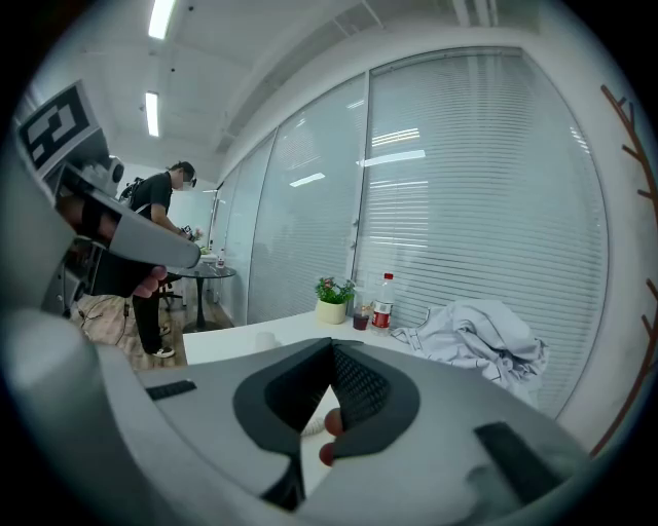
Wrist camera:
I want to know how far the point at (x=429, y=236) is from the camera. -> 504 mm.
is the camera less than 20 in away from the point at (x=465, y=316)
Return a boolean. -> True
